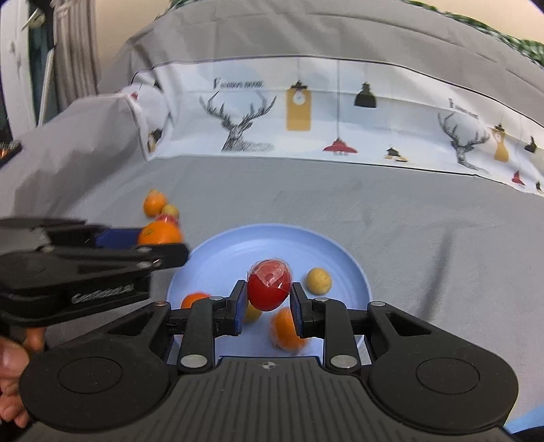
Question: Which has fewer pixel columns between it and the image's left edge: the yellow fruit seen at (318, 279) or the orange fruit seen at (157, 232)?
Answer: the orange fruit

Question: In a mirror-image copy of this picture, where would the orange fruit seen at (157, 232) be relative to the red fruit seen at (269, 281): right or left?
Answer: right

